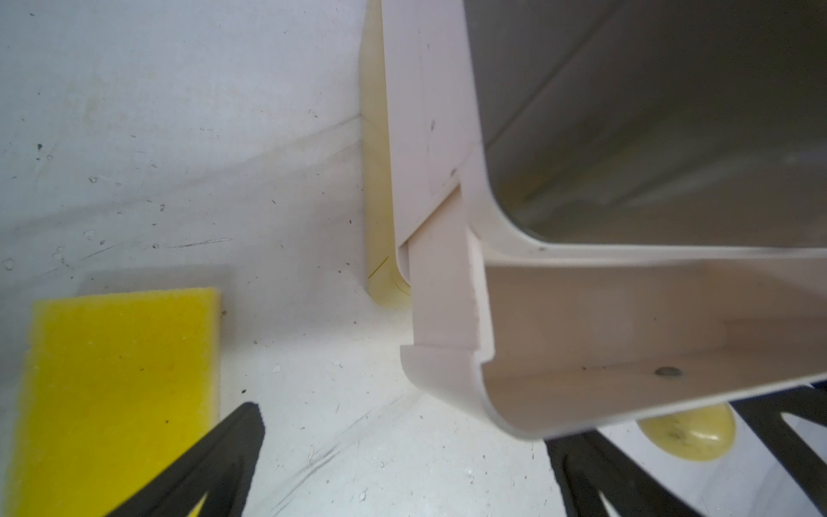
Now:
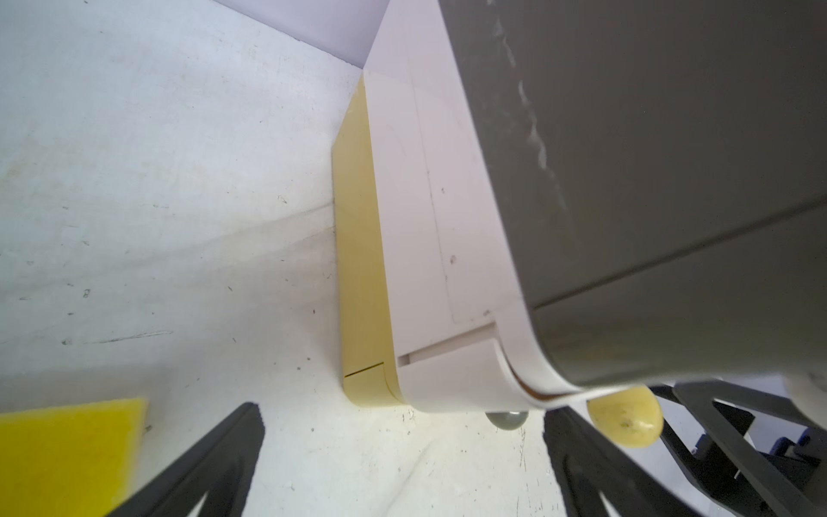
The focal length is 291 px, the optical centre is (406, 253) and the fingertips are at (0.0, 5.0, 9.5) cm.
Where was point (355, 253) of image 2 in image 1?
[376, 163]
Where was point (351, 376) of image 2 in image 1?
[371, 276]
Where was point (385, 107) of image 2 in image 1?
out of view
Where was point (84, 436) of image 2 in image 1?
[176, 312]
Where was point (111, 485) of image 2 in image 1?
[200, 346]
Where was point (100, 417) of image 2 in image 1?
[185, 299]
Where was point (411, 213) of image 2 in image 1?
[407, 85]
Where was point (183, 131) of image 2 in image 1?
[215, 53]
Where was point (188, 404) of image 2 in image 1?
[251, 297]
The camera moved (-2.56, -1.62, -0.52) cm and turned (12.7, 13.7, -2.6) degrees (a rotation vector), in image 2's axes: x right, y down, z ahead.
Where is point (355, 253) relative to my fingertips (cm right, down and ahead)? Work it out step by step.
Same point in image 1: (376, 163)
Lens distortion: small
With the camera's turn undone = (376, 163) rotated by (-12.7, -13.7, 2.6) degrees = (308, 225)
Disparity in x = 308 - 355 = -47 px
Pixels from centre = 308 - 406 = -98 px
Depth = (focal length * move right - pixels from centre * move ahead) / disparity = (291 * (-2.56) - (-98) * (-0.52)) / (-47) = (-744.96 - 50.96) / (-47) = -795.92 / (-47) = 16.9 cm
Right of the camera = (x - centre x) * depth / focal length = (355 - 406) * 16.9 / 291 = -3.0 cm
Down from the camera = (y - centre y) * depth / focal length = (253 - 253) * 16.9 / 291 = 0.0 cm
Offset = (right, down, depth) - fingertips = (-3.0, 0.0, 16.9) - (0.0, 5.0, 9.5) = (-3.0, -5.0, 7.4) cm
If I closed now, would that point be between the fingertips? no
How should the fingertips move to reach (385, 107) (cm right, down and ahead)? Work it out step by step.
Same point in image 1: out of view, so can't triangulate
Depth: about 15.3 cm
Right of the camera: about -1.1 cm
Down from the camera: about -7.2 cm
Offset = (right, down, depth) - fingertips = (-1.1, -7.2, 15.3) - (0.0, 5.0, 9.5) = (-1.1, -12.2, 5.8) cm
If I closed now, would that point be between the fingertips? no
